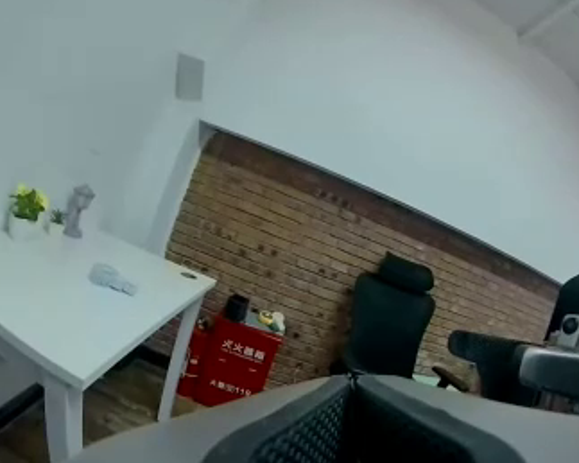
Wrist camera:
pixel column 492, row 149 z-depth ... 1.334 meters
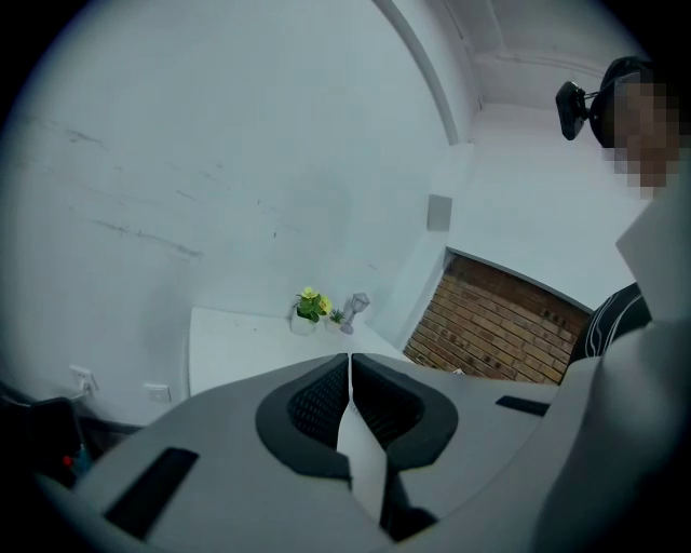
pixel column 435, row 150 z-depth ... 0.749 meters
